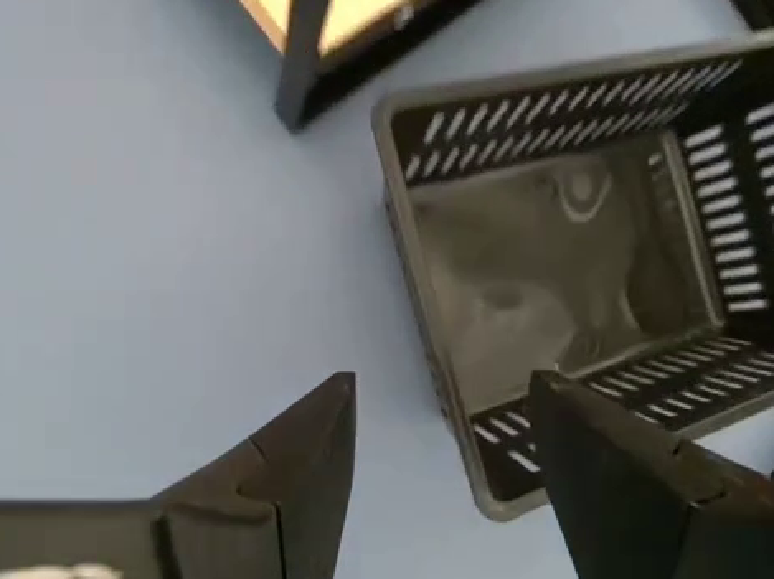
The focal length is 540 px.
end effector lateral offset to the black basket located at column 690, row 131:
Right: 4.4 inches
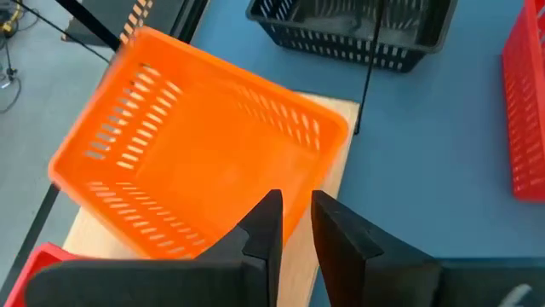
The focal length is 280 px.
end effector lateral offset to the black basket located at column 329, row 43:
Right: 1.4 inches
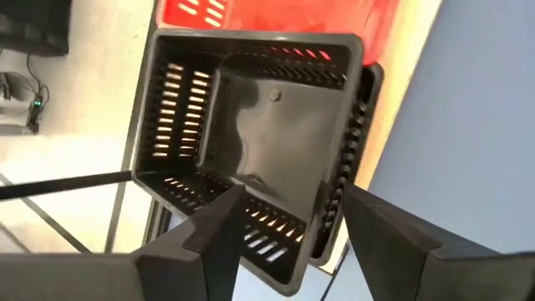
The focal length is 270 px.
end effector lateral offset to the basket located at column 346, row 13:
Right: 1.9 inches
